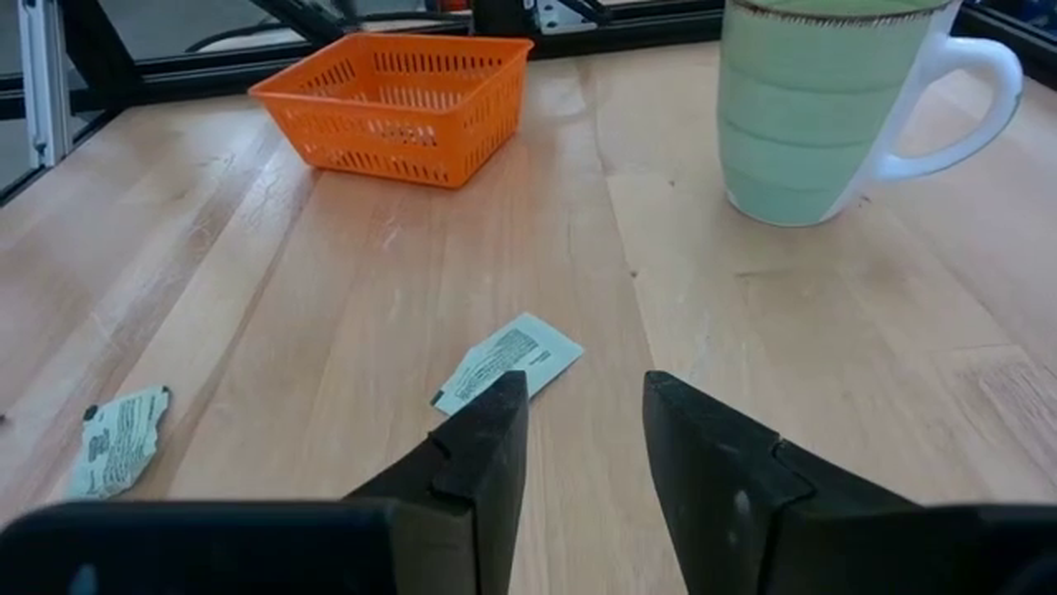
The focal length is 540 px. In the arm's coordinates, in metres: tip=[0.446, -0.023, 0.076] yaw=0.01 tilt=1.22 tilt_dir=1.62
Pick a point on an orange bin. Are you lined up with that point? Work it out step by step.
Orange bin: pixel (402, 113)
Where the gripper would land, going straight down: (594, 563)
Gap right in the picture ≈ -0.086 m
Gap up in the picture ≈ 0.221 m
Picture right, in the arm's axes = (cos(yaw), sin(yaw)) = (cos(0.01), sin(0.01)) = (1.000, 0.010)
Picture up, in the arm's axes = (-sin(yaw), cos(yaw)) = (-0.010, 1.000)
Move = gap right · picture right + gap up · picture up = -0.086 · (1.000, 0.010) + 0.221 · (-0.010, 1.000) = (-0.088, 0.220) m
Target = tip + move = (0.446, -0.023) + (-0.088, 0.220) = (0.358, 0.197) m
Distance to move = √((-0.088)² + 0.220²) = 0.237 m
Lined up (within 0.02 m)? 0.237 ≥ 0.02, so no
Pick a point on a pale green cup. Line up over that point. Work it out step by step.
Pale green cup: pixel (831, 63)
Where the gripper would land, going straight down: (594, 563)
Gap right in the picture ≈ 0.105 m
Gap up in the picture ≈ 0.143 m
Picture right, in the arm's axes = (cos(yaw), sin(yaw)) = (cos(0.01), sin(0.01)) = (1.000, 0.010)
Picture up, in the arm's axes = (-sin(yaw), cos(yaw)) = (-0.010, 1.000)
Move = gap right · picture right + gap up · picture up = 0.105 · (1.000, 0.010) + 0.143 · (-0.010, 1.000) = (0.104, 0.144) m
Target = tip + move = (0.446, -0.023) + (0.104, 0.144) = (0.550, 0.121) m
Distance to move = √(0.104² + 0.144²) = 0.178 m
Lined up to begin with (within 0.02 m)? 0.178 ≥ 0.02, so no
